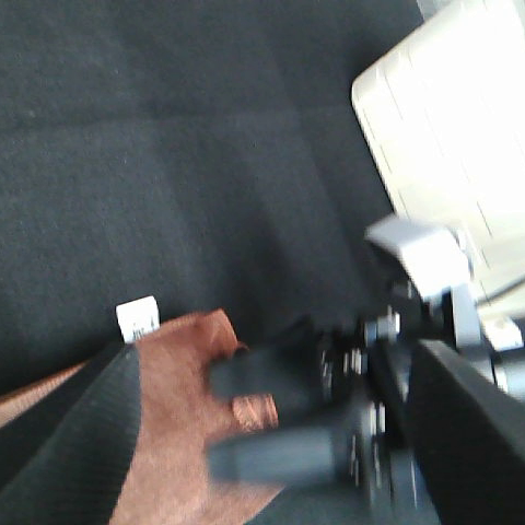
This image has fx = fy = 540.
I need the width of the white tag. Report lengths in cm. Format: JSON
Answer: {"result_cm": 2.7}
Depth reading at the towel, in cm? Format: JSON
Answer: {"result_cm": 33.3}
